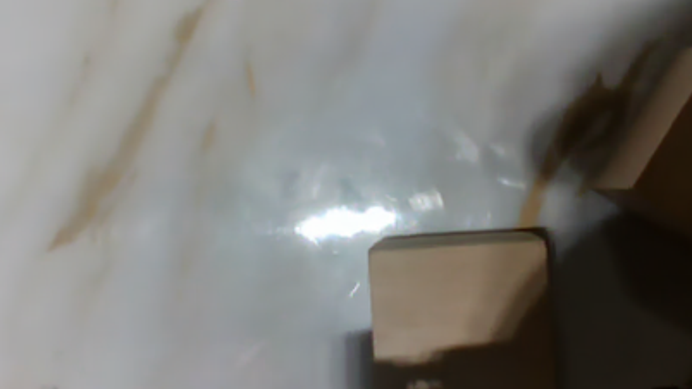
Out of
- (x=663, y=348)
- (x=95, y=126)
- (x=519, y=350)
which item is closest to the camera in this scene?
(x=519, y=350)

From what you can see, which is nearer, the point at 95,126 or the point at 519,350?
the point at 519,350

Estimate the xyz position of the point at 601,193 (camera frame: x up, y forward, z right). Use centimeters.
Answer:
(0.0, 25.1, 8.3)

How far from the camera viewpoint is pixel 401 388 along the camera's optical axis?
0.216 m

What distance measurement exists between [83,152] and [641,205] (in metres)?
0.185

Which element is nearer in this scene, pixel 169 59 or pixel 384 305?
pixel 384 305

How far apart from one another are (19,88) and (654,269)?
0.225 meters

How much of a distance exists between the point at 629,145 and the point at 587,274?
0.045 metres

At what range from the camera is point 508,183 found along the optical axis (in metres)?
0.258

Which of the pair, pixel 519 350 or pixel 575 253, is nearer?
pixel 519 350

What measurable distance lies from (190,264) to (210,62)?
0.069 meters

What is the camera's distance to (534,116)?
0.258m

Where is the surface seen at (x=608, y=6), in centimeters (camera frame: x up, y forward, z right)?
(6.2, 25.5, 8.6)

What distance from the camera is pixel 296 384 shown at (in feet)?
0.874

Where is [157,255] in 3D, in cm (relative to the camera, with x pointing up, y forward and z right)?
(-2.1, 27.2, -6.5)

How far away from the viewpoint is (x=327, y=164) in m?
0.266

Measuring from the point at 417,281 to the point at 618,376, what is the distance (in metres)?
0.088

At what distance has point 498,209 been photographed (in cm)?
25.9

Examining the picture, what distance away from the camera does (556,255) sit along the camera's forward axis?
0.257 m

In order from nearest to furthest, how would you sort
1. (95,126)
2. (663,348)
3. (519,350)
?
1. (519,350)
2. (663,348)
3. (95,126)

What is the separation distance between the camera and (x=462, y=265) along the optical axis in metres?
0.215

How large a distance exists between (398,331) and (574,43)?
0.374 ft

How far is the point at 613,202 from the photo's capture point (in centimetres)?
25.1
